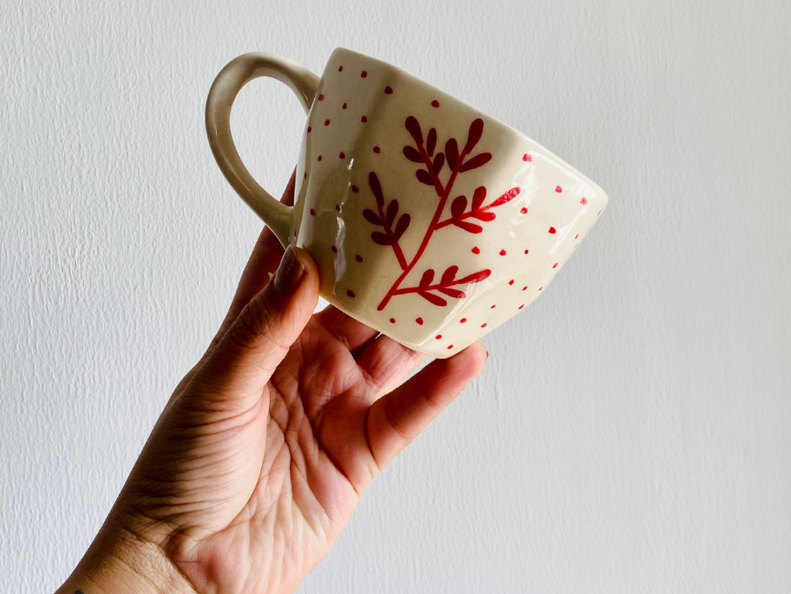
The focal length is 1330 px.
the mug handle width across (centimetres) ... 3.6
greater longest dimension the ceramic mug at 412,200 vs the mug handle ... ceramic mug
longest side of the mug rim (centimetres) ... 9.0
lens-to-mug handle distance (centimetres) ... 44.4
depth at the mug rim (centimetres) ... 38.0
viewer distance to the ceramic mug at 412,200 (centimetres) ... 39.2
